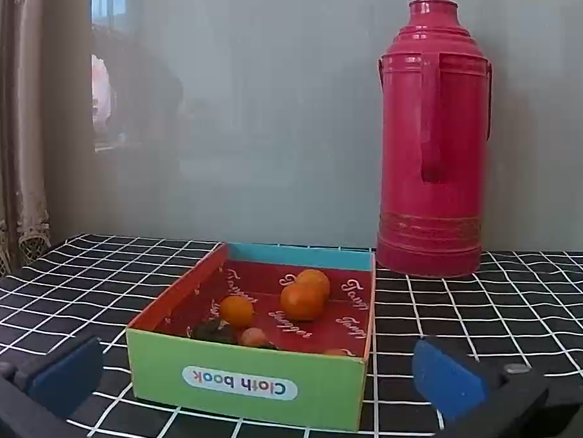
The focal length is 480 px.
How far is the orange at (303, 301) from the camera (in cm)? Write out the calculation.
Real size ≈ 4.4 cm
Opposite edges: (280, 301), (324, 301)
Size in pixels = 324 - 280 = 44 px
Distance = focal length · real size / size in pixels = 480 · 4.4 / 44 = 48.0 cm
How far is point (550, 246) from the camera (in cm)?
68.7
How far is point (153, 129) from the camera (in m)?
0.782
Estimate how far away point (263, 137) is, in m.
0.749
